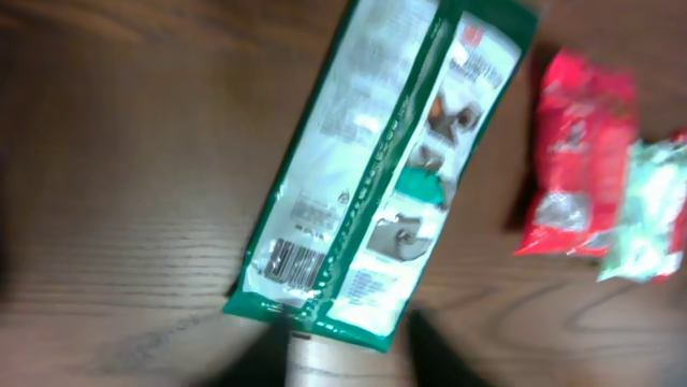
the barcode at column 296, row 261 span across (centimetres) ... 3.5
